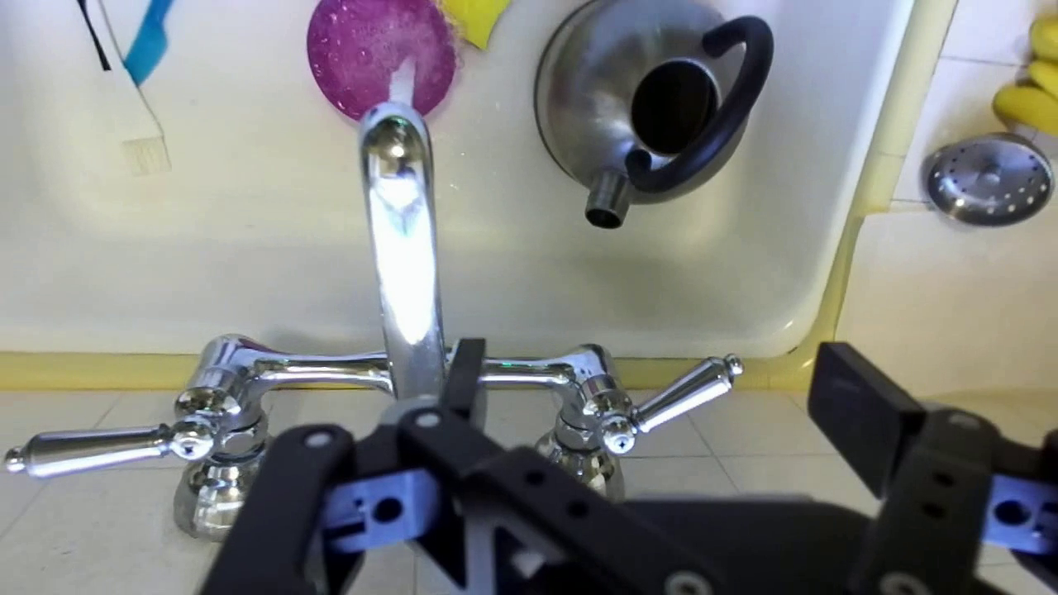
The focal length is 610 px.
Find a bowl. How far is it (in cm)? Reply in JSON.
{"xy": [364, 62], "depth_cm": 53.3}
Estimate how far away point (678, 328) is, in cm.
57.7
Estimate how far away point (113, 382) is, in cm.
46.7
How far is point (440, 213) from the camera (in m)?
0.62
